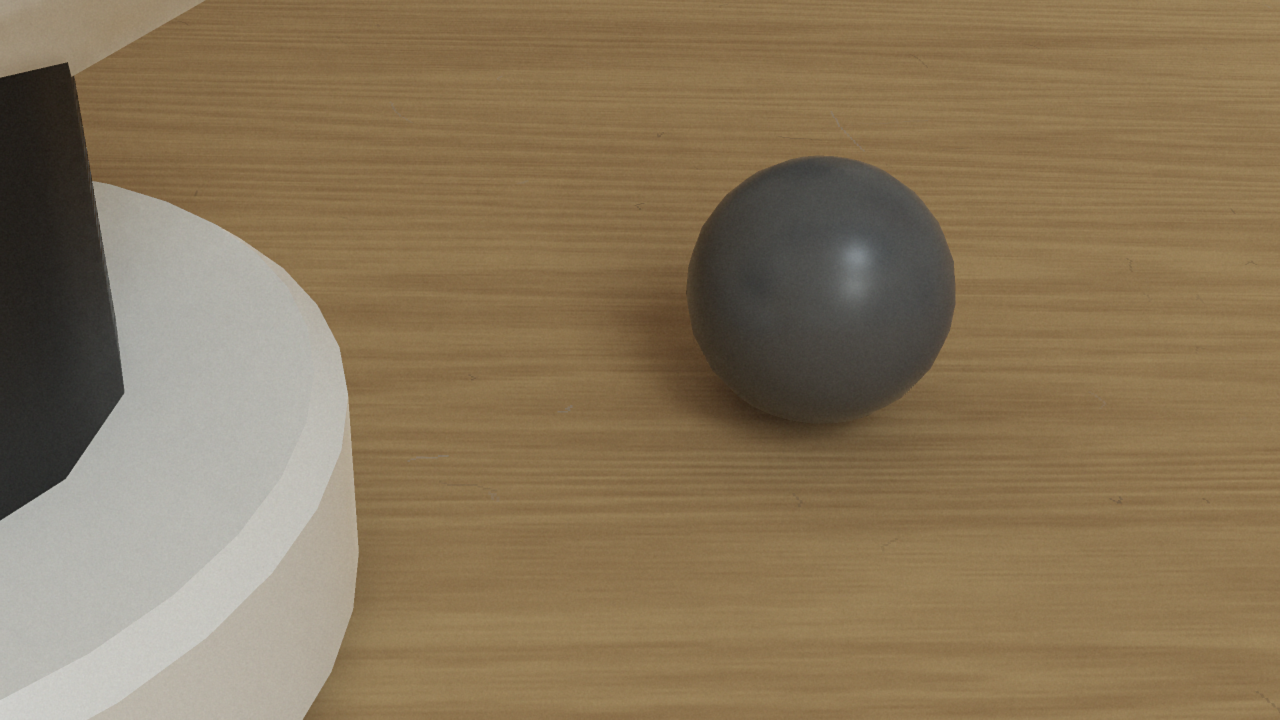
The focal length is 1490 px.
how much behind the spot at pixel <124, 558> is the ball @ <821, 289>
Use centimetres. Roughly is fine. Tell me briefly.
The ball @ <821, 289> is 6 cm farther back.
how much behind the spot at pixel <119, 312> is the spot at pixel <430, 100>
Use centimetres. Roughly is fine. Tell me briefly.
The spot at pixel <430, 100> is 14 cm farther back.
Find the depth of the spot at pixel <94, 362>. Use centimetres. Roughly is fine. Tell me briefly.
17 cm or so.
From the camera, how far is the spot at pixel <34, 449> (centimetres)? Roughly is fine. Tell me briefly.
Roughly 16 cm.
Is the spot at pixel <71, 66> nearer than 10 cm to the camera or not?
no
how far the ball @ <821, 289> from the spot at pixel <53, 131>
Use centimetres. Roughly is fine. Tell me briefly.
My estimate is 11 cm.
